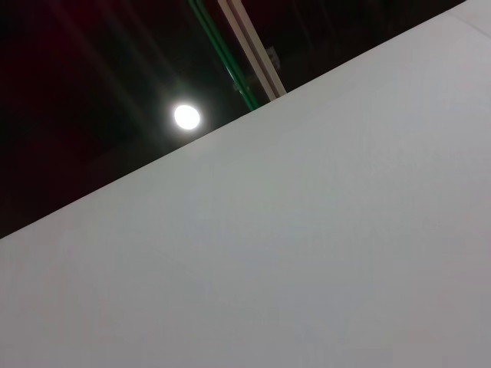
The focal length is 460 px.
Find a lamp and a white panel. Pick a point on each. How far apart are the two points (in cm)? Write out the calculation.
Lamp: at (187, 116), depth ≈ 382.6 cm
White panel: at (306, 252), depth ≈ 72.3 cm
Difference across the image ≈ 90.2 cm
Depth difference = 382.6 − 72.3 = 310.3 cm
Straight-line distance = √(difference across the image² + depth difference²) = √(90.2² + 310.3²) = 323.1 cm
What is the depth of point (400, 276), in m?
0.61
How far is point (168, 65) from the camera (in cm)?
367.0
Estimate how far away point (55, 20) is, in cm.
349.6
